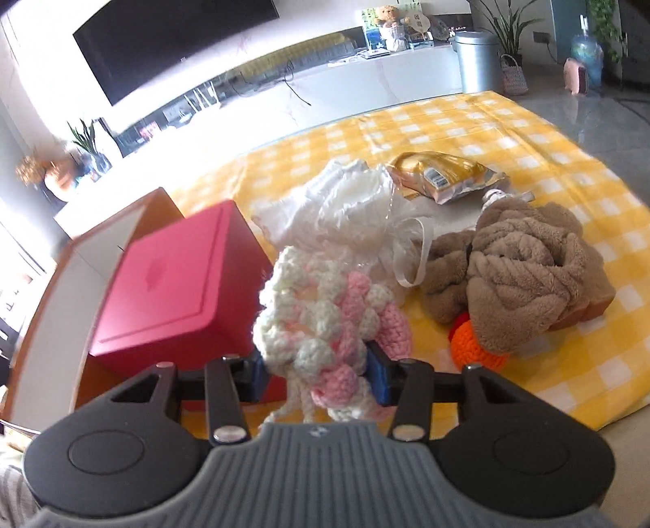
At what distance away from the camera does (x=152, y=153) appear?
154.2cm

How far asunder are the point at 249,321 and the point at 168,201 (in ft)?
0.718

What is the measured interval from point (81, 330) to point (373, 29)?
184.8 centimetres

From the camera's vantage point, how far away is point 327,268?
131mm

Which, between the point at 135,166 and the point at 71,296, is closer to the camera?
the point at 71,296

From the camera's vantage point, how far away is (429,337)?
9.07 inches

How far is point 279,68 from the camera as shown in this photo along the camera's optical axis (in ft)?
4.885

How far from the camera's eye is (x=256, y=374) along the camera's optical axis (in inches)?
3.96

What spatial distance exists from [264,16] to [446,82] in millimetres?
1053

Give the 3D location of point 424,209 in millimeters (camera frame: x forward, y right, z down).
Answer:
(307, 110, -67)

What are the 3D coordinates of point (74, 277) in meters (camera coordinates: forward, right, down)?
(0.339, -0.358, 0.006)

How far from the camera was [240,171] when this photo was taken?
1.750ft

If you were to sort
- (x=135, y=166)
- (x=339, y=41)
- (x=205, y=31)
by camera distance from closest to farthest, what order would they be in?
(x=205, y=31), (x=339, y=41), (x=135, y=166)

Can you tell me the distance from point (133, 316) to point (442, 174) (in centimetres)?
30.7

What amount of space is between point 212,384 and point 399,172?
31.6cm

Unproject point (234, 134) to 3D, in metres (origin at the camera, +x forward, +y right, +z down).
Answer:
(1.534, -0.479, -0.774)

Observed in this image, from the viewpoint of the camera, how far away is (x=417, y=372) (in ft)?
0.282

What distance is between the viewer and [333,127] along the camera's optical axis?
1.758 ft

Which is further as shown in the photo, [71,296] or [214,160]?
[214,160]

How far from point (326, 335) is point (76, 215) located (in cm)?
249.8

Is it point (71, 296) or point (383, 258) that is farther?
point (71, 296)

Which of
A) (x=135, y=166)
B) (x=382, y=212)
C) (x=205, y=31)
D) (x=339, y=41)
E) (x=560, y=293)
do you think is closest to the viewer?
(x=560, y=293)

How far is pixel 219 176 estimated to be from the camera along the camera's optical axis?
550 mm
